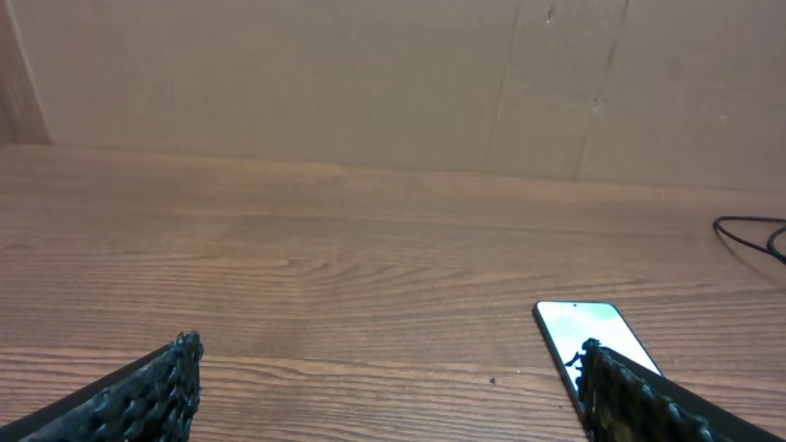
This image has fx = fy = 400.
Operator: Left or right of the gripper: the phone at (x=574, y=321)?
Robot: Aligning the TCP with the phone at (x=574, y=321) requires a shift to the right.
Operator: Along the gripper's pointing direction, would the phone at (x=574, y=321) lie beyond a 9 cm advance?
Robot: Yes
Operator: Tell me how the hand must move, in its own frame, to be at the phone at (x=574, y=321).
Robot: The TCP reaches the phone at (x=574, y=321) after a tool-frame translation of 15.5 cm to the right, 15.4 cm down and 19.8 cm forward.
